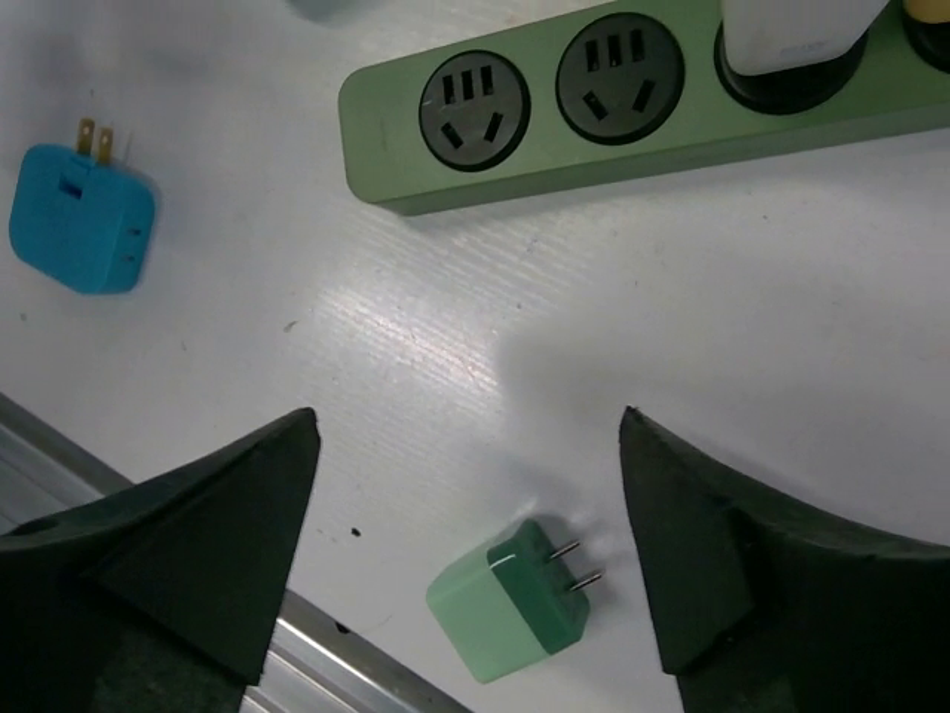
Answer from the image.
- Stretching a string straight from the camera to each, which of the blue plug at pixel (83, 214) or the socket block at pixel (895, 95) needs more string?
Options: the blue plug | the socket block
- the blue plug
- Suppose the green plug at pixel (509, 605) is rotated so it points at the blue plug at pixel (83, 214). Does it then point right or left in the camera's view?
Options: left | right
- left
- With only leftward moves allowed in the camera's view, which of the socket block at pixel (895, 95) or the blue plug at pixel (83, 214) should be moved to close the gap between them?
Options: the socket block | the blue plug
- the socket block
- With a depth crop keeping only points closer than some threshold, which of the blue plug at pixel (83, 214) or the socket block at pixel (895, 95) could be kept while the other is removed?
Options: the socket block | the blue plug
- the socket block
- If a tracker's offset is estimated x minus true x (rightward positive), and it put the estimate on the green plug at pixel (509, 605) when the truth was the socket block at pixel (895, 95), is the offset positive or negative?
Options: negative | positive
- negative
